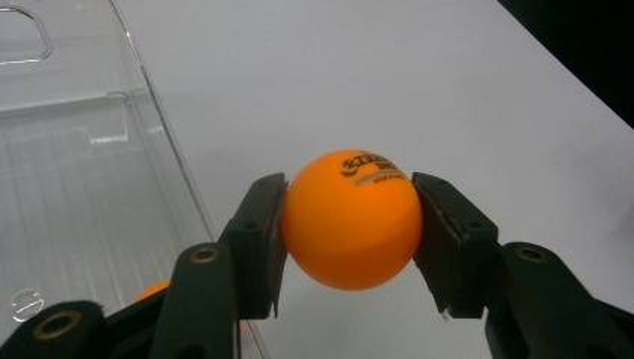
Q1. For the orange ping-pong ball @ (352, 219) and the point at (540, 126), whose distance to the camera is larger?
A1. the point at (540, 126)

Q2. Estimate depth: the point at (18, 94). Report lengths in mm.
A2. 208 mm

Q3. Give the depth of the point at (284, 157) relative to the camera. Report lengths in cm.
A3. 24.8 cm

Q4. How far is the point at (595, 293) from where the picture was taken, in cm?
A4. 27.6 cm

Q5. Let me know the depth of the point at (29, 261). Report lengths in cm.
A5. 16.6 cm

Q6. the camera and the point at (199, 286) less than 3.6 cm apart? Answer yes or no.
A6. no

